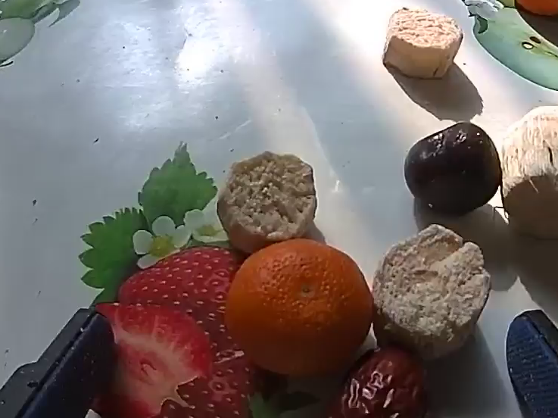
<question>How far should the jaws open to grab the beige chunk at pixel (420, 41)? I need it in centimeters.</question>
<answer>2.5 cm</answer>
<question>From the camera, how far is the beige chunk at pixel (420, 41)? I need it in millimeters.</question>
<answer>154 mm</answer>
